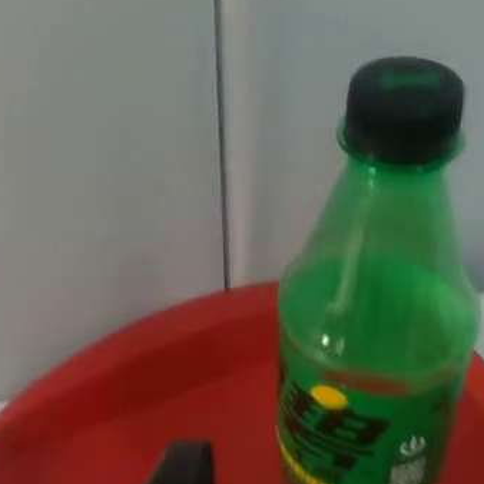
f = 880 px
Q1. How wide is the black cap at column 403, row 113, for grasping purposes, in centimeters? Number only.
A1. 2.7

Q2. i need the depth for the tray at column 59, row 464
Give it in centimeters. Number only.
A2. 41.6

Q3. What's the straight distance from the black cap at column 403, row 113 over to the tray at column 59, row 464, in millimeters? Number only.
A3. 277

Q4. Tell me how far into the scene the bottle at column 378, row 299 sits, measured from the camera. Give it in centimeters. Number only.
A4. 24.1

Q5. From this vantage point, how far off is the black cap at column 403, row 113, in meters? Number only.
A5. 0.206

